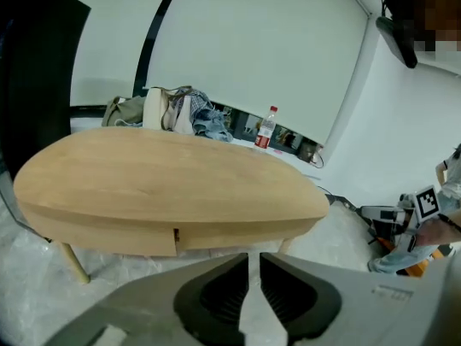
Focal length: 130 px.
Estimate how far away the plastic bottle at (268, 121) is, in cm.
56.8
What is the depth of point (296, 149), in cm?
140.3
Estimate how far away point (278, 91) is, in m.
0.88
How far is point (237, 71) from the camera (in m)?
0.74
